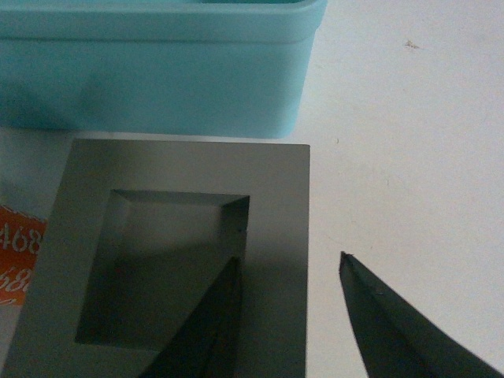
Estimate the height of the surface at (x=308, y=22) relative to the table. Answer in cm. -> 9.5 centimeters
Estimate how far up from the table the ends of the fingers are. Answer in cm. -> 8.1 centimeters
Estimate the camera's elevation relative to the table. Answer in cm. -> 18.3 centimeters
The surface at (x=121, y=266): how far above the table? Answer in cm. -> 8.0 centimeters
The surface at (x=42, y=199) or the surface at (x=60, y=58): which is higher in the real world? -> The surface at (x=60, y=58)
